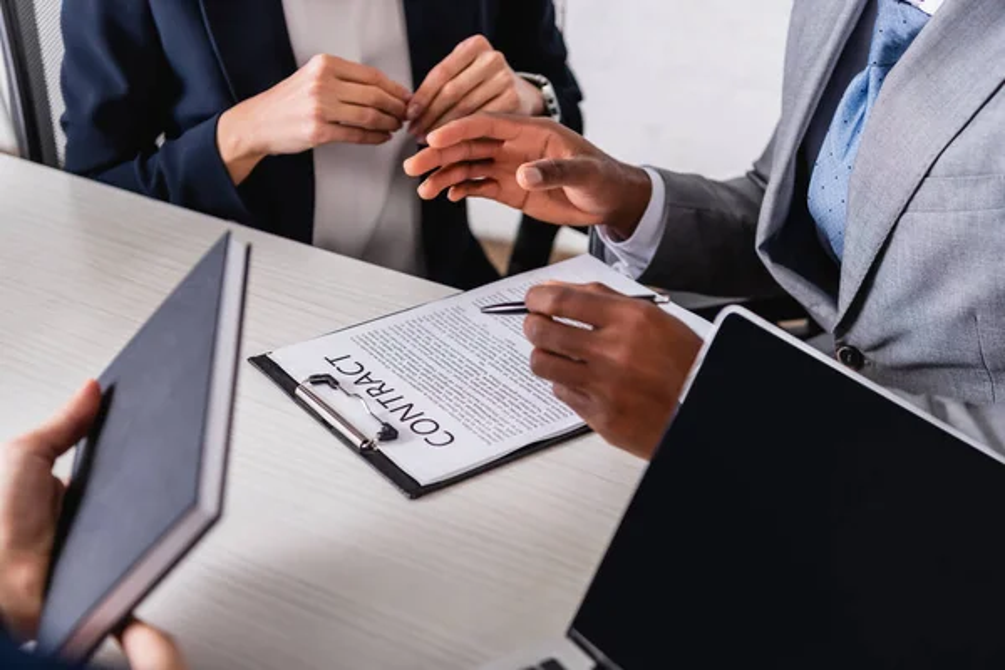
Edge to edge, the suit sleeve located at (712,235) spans 15 centimeters.
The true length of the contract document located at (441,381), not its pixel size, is 26 centimeters.
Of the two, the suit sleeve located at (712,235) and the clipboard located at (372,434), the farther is the suit sleeve.
